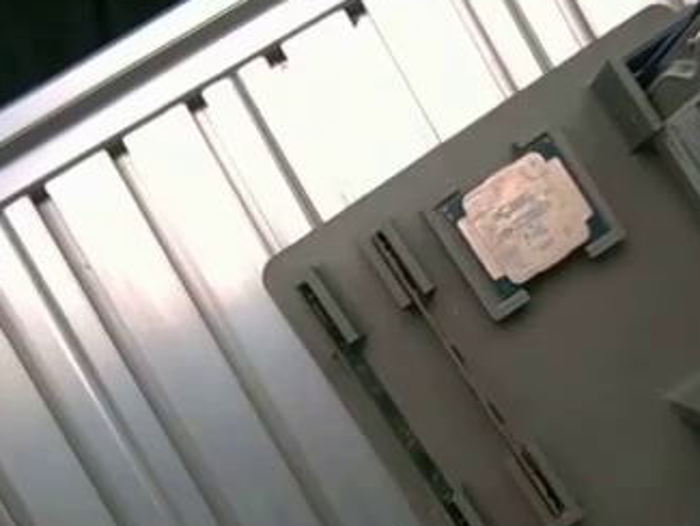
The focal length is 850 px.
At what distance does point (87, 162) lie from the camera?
0.39 meters

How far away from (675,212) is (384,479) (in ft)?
0.56

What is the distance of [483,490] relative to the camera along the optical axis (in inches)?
13.79

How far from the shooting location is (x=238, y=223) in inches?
15.01

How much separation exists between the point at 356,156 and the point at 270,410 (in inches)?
4.60

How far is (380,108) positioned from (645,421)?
17.6 cm

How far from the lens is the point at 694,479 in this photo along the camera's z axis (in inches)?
13.43

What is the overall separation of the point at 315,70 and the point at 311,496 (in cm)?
18.6

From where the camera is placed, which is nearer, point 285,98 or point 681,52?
point 681,52

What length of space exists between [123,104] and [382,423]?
17.9cm

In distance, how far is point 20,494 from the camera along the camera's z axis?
0.38 metres

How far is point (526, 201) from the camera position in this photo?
0.34 m

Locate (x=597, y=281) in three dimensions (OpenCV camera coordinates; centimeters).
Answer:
(10.5, 0.8, 35.1)

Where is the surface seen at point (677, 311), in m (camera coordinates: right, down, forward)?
(0.139, 0.020, 0.347)

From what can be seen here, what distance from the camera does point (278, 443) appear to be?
0.37 metres

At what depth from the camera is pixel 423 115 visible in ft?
1.23

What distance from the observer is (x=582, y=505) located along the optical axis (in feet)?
1.14

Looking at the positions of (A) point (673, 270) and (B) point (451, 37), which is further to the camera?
(B) point (451, 37)

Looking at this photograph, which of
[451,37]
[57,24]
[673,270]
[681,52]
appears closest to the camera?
[681,52]

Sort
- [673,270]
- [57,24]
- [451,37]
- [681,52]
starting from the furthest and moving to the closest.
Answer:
[57,24] → [451,37] → [673,270] → [681,52]

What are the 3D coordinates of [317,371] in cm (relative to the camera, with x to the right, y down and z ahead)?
(-1.4, 4.8, 37.1)

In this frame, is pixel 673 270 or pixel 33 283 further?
pixel 33 283

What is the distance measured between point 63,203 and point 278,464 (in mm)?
149
